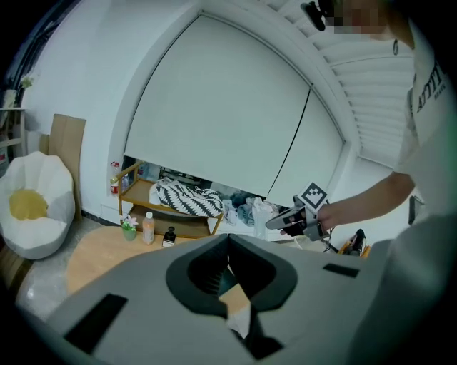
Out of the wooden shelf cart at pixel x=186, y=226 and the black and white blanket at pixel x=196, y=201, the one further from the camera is the wooden shelf cart.
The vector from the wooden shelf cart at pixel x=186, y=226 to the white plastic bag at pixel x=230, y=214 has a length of 55.9 cm.
